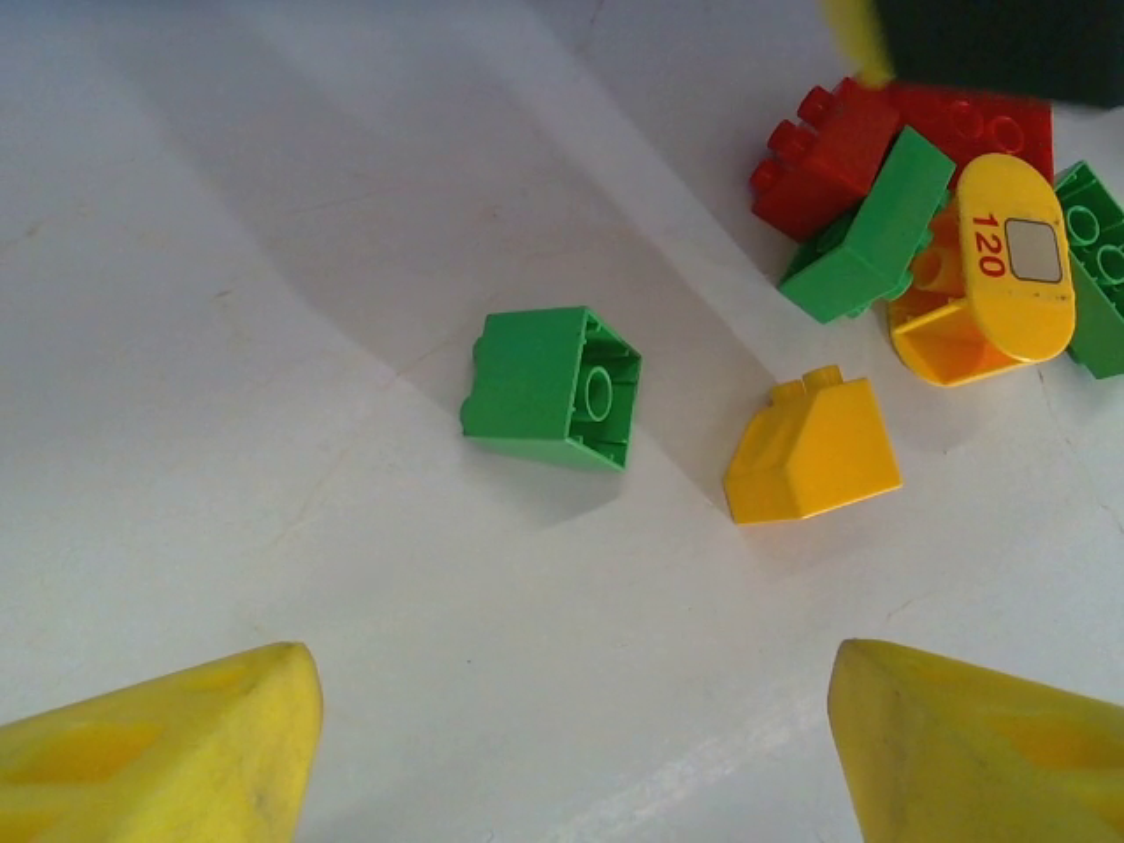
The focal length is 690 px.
Question: Would shifting the yellow sloped brick @ <812, 452> a little to the right in the picture bring it closer to the green hollow brick @ <550, 387> there?
Answer: no

Question: Counting pixel rows from the top of the image, which of the yellow sloped brick @ <812, 452> or the leaning green brick @ <870, 229> has the higher row index?
Answer: the yellow sloped brick

Question: Counting sideways only, which of the green hollow brick @ <550, 387> or the leaning green brick @ <870, 229> sits farther from the left side of the frame?
Answer: the leaning green brick

